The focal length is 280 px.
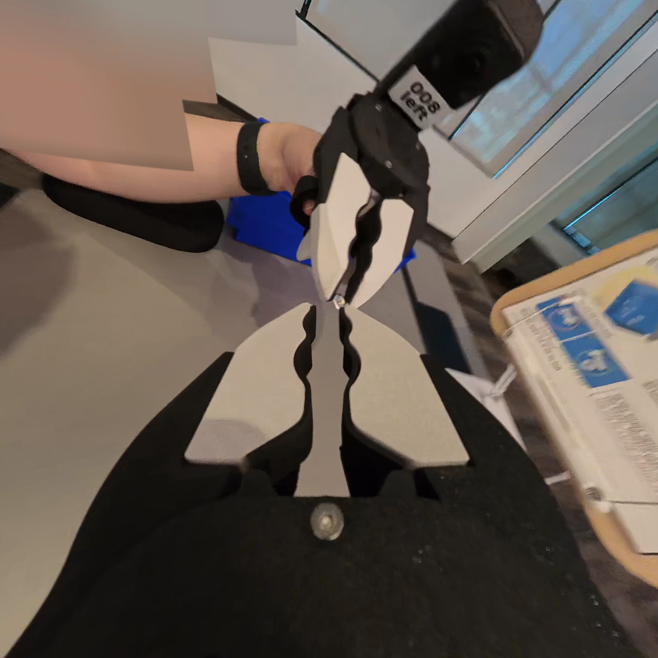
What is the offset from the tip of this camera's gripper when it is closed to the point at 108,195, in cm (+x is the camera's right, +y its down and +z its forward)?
(-25.5, -14.5, 17.7)

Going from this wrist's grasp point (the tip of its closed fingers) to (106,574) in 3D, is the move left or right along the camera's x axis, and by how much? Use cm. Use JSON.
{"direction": "left", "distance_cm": 3.6}

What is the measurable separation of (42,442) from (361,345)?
0.833 feet

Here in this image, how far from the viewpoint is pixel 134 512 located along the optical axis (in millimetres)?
53

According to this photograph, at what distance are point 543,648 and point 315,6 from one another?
115.92 inches

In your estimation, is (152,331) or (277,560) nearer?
(277,560)

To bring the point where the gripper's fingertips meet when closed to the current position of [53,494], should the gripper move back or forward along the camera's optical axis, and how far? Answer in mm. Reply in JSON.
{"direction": "forward", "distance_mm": 47}

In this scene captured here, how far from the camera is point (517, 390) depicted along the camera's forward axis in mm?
2170

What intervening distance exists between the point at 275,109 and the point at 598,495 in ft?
9.634

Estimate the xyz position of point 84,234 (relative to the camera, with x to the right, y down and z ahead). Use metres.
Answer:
(-0.267, -0.103, 0.301)

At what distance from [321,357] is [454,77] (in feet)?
0.972

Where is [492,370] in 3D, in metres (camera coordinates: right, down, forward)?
(1.271, 0.326, 2.144)

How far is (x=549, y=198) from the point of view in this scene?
2.748m

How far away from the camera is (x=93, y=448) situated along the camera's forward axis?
0.697 ft

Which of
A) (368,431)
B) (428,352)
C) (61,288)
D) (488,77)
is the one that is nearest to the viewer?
(368,431)

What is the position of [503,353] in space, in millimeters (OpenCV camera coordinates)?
(1538, 213, 2432)

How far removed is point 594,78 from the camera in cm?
229.4

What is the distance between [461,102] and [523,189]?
3.522m

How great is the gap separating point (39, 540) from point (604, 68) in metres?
3.914

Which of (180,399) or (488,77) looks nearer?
(180,399)

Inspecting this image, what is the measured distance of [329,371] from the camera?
0.369 m

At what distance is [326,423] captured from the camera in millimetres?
324

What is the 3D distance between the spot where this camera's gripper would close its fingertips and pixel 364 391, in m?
0.070

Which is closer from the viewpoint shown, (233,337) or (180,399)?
(180,399)

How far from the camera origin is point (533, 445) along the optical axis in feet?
6.064

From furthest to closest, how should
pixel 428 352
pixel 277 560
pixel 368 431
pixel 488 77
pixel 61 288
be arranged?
pixel 428 352 → pixel 61 288 → pixel 488 77 → pixel 368 431 → pixel 277 560

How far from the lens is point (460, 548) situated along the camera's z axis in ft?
0.150
